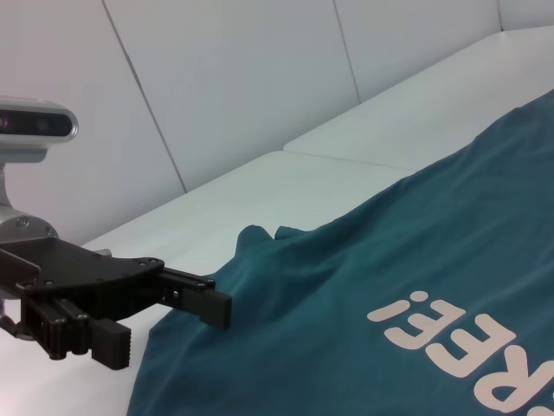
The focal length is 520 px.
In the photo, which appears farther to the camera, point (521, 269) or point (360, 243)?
point (360, 243)

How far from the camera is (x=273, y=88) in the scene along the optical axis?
0.957 m

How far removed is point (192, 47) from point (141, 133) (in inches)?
6.45

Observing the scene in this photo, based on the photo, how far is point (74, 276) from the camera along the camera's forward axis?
29.4 centimetres

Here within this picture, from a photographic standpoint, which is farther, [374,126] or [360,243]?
[374,126]

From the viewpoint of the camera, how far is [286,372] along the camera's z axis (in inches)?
14.80

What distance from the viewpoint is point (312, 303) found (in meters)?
0.436

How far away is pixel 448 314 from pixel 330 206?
0.270 metres

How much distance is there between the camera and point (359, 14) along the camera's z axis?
100.0 cm

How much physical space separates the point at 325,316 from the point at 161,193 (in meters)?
0.559

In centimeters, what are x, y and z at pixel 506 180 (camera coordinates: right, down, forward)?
(22.5, -2.9, 52.8)

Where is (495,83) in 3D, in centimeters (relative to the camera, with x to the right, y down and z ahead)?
(34.1, -20.1, 84.3)

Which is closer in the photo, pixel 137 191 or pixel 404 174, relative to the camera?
pixel 404 174

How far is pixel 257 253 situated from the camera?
0.520 metres

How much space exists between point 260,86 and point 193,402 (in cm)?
67.2

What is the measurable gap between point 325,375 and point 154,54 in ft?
2.110

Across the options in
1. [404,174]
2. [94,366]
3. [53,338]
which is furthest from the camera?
[404,174]

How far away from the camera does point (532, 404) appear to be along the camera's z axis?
28.6 centimetres

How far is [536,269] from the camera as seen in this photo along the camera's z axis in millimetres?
389

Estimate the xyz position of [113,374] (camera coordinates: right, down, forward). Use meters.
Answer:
(-0.145, 0.142, 0.457)

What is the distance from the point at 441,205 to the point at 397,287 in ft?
0.450

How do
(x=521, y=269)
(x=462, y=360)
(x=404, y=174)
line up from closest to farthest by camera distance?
1. (x=462, y=360)
2. (x=521, y=269)
3. (x=404, y=174)

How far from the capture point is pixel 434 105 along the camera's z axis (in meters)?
0.853
